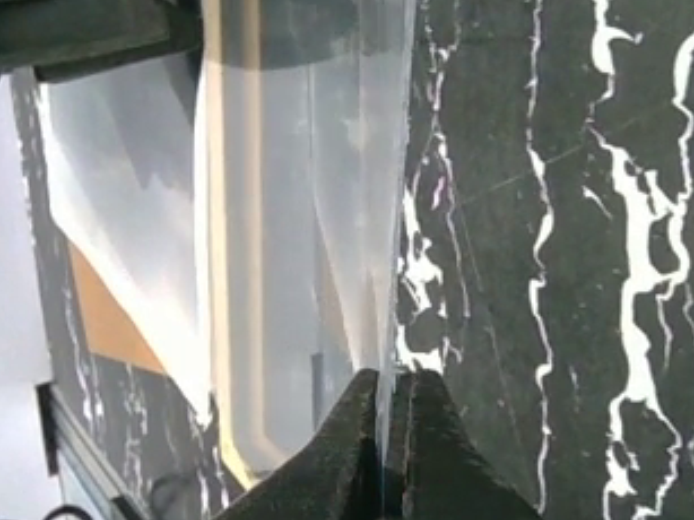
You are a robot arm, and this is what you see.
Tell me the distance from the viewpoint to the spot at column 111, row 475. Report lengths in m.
0.767 m
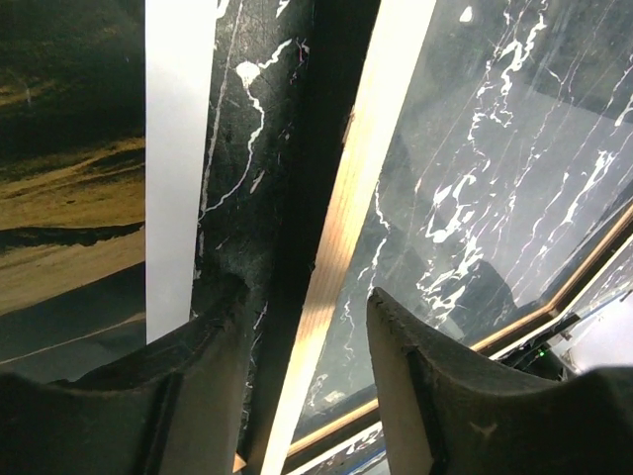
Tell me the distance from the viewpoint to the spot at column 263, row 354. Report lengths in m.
0.176 m
